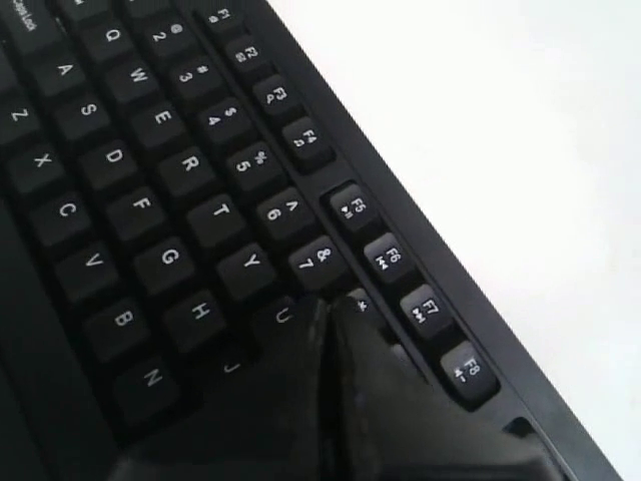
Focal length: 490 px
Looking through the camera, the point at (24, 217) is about 148 mm away.
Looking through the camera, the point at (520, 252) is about 178 mm away.
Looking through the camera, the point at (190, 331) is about 137 mm away.
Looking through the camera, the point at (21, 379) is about 132 mm away.
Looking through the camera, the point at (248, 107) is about 167 mm away.
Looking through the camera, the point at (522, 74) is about 208 mm away.
